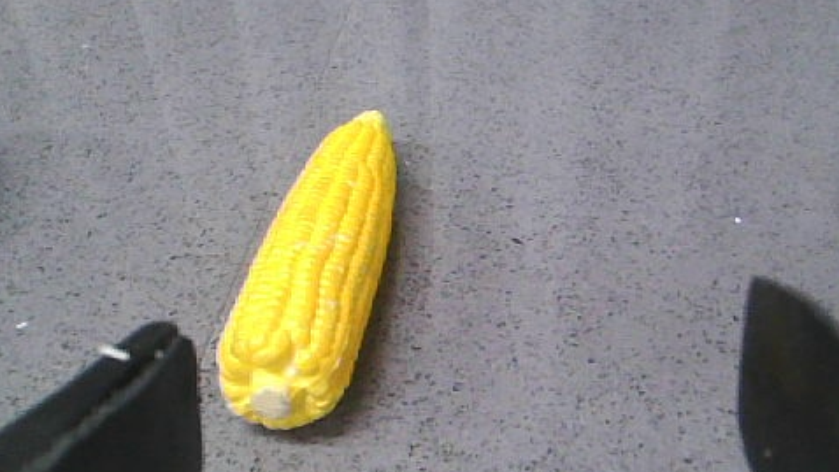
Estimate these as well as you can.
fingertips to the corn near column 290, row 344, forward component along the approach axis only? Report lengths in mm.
151mm.
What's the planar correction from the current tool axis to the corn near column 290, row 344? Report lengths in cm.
Left: 6.0cm and down: 9.6cm.
